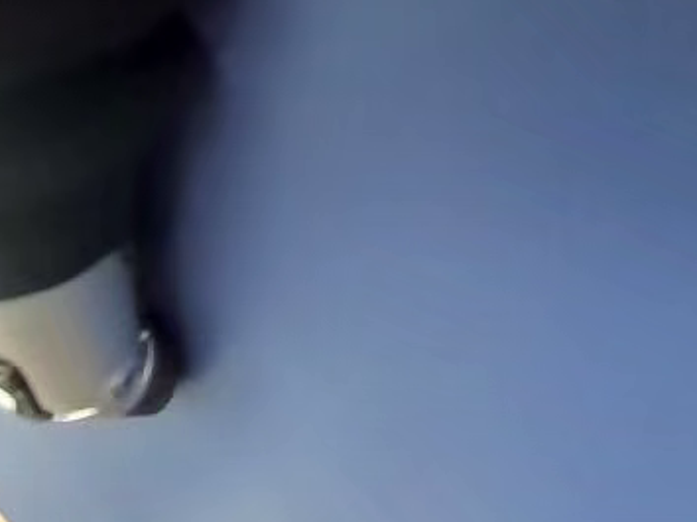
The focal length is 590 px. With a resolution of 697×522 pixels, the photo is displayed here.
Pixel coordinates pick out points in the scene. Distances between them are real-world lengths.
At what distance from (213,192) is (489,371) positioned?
0.037 meters

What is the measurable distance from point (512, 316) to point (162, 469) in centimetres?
7.6

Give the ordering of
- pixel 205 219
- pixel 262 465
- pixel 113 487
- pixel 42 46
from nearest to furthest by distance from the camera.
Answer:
pixel 42 46, pixel 205 219, pixel 262 465, pixel 113 487

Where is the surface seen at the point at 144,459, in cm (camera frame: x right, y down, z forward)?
(-3.8, 3.6, 11.1)

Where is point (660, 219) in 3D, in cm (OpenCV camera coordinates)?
(2.8, -0.4, 5.4)

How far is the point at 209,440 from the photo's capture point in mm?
96

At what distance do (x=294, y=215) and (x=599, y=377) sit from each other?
0.037 m

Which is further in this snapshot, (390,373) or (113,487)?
(113,487)

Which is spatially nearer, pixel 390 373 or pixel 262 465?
pixel 390 373

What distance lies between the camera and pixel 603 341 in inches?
2.43

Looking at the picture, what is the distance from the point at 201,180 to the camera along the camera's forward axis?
0.212 ft

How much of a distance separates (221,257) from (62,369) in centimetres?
2.4

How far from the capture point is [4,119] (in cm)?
5.0

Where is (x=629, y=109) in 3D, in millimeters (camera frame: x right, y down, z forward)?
(24, -13, 50)

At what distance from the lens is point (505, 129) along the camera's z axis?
2.16 inches

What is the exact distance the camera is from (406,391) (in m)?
0.076

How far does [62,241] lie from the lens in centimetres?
6.1

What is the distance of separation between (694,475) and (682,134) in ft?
0.126

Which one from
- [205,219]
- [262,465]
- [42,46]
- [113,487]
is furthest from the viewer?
[113,487]

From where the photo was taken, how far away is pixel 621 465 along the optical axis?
0.068 meters

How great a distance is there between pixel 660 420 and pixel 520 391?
0.014 m

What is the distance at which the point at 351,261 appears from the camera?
69 mm

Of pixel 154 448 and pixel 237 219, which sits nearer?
pixel 237 219
